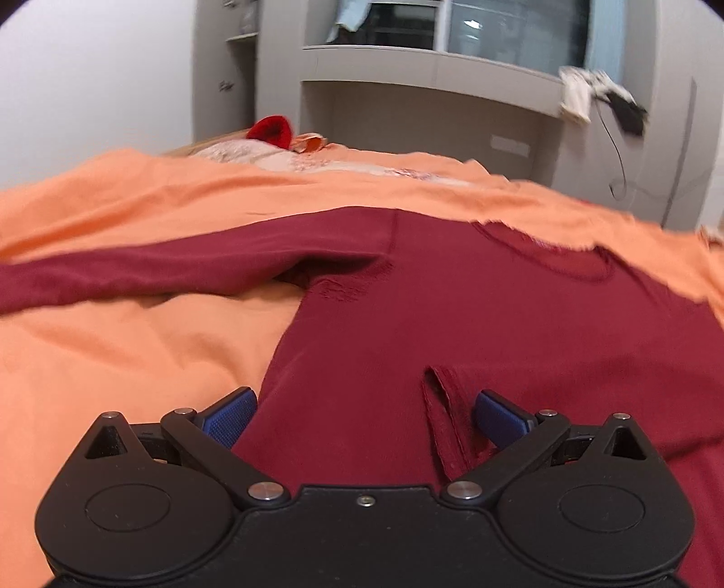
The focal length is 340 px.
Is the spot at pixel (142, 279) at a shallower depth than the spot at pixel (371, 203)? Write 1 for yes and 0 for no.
1
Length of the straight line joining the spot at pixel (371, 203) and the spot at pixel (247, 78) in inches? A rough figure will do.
78
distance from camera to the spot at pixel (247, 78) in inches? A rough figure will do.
66
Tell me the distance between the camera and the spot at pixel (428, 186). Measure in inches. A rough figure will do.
19
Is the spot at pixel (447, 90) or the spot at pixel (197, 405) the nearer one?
spot at pixel (197, 405)
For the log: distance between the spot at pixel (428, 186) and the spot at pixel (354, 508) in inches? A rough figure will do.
19
